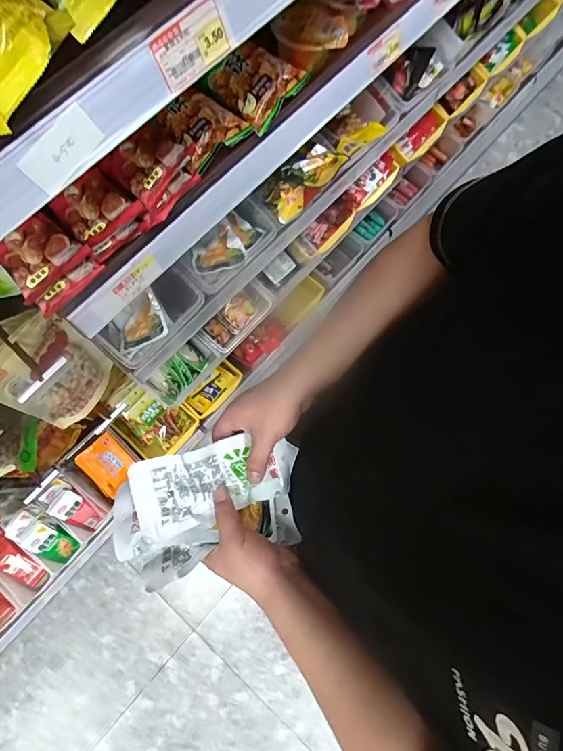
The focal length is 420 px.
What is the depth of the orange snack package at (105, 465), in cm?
112.0
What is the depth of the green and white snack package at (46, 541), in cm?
108.1
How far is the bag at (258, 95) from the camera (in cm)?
52.5
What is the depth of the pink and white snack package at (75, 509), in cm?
110.9
